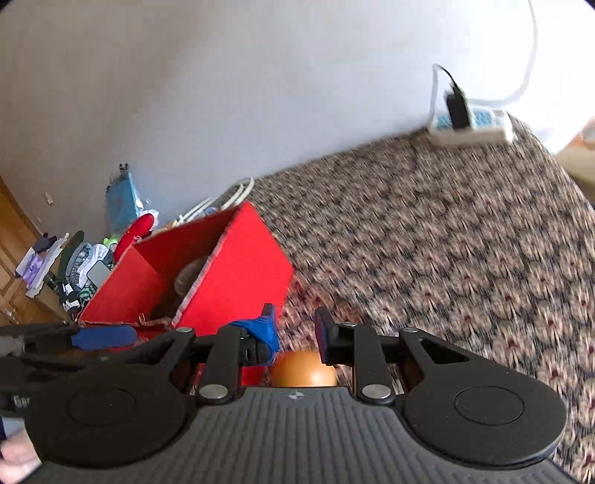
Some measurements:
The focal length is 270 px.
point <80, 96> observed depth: 72cm.
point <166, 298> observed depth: 49cm.
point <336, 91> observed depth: 57cm.
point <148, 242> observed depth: 45cm.
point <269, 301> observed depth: 34cm.
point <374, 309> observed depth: 28cm.
